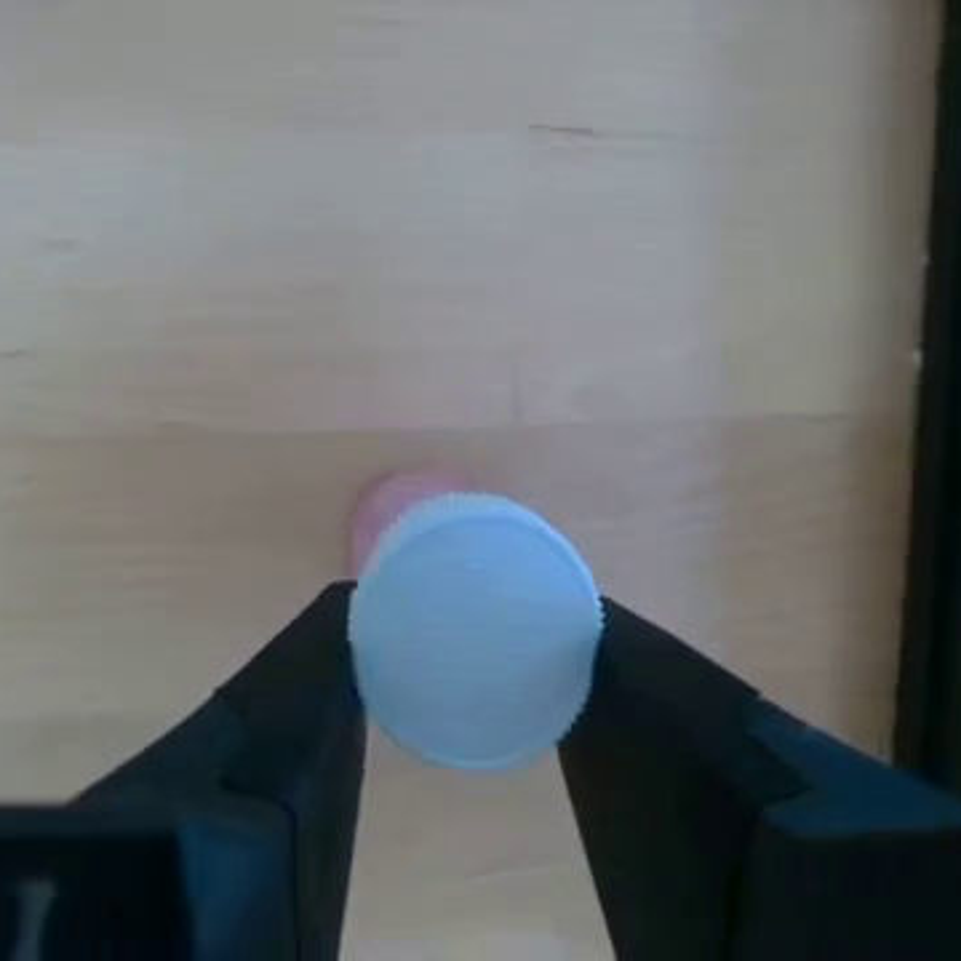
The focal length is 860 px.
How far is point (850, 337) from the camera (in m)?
0.149
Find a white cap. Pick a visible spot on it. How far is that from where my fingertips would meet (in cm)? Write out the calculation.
Where the fingertips would meet: at (459, 619), depth ~ 10.9 cm
White cap: at (476, 612), depth ~ 8.3 cm
Forward = object depth - fingertip depth = 8.3 - 10.9 = -2.6 cm
Right of the fingertips ~ -0.1 cm
Down from the fingertips ~ -0.5 cm
Total distance = sqrt(forward**2 + right**2 + down**2) = sqrt((-2.6)**2 + (-0.1)**2 + (-0.5)**2) = 2.6 cm
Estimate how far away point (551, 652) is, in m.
0.083
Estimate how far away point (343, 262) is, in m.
0.138
